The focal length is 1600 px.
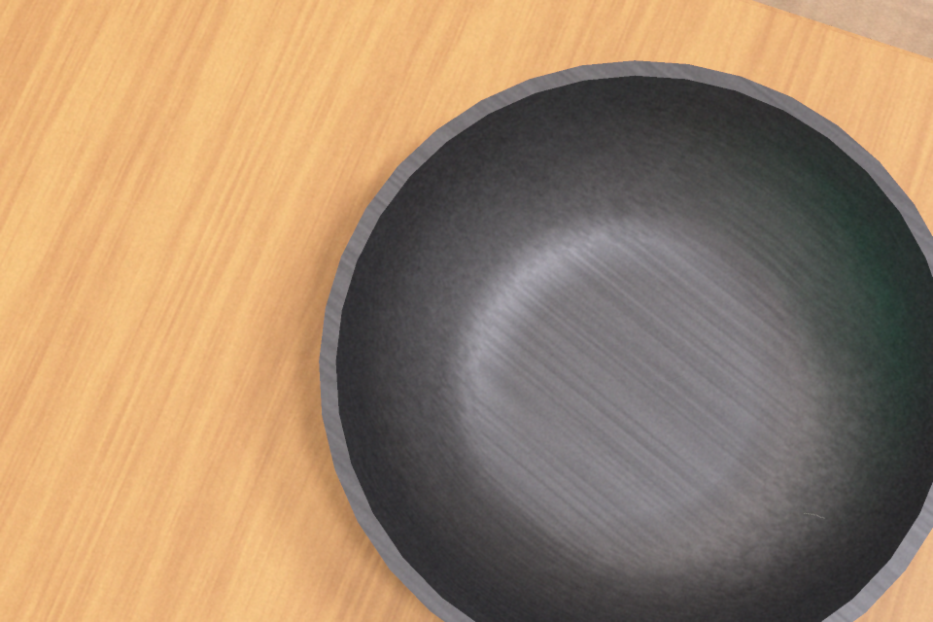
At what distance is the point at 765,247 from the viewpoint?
30.6 centimetres

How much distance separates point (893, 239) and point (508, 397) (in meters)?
0.077

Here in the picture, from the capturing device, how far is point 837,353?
299 mm

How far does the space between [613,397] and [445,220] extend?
0.153 ft

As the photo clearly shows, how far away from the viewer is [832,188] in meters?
0.294

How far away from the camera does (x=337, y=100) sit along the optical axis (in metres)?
0.328

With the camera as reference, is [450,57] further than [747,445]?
Yes

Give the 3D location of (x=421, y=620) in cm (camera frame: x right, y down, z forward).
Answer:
(-0.8, 5.8, 30.0)

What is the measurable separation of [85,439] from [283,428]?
0.039 meters

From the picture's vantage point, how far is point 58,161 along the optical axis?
0.327m

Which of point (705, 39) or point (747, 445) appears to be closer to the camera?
point (747, 445)

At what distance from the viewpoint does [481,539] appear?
29.2 centimetres

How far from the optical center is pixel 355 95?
12.91 inches

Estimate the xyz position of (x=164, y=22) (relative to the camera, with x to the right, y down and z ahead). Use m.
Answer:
(-0.063, -0.060, 0.334)

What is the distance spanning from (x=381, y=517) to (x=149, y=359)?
0.068 metres

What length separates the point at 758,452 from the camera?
11.84 inches

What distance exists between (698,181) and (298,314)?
82mm

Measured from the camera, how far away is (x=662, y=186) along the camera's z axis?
0.308m

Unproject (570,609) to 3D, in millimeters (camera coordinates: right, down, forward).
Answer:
(19, 53, 285)

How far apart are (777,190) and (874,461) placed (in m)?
0.054

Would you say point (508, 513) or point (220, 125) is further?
point (220, 125)
